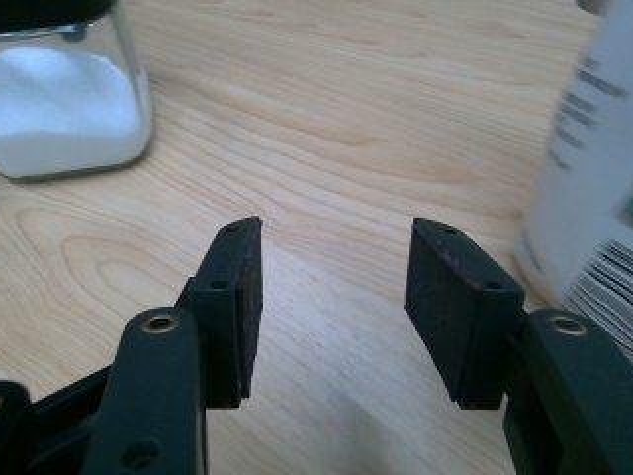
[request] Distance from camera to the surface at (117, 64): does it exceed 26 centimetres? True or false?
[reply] false
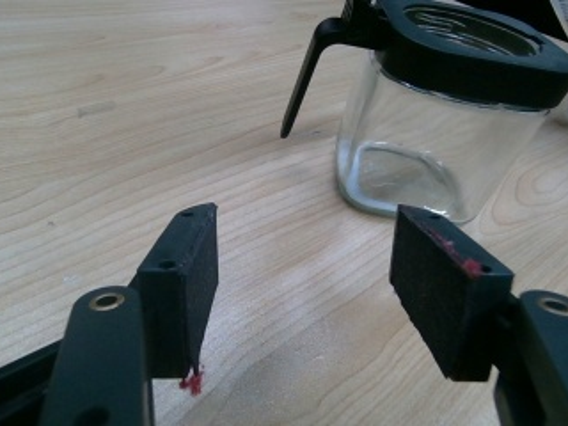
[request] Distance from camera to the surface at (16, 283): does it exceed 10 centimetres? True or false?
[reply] true
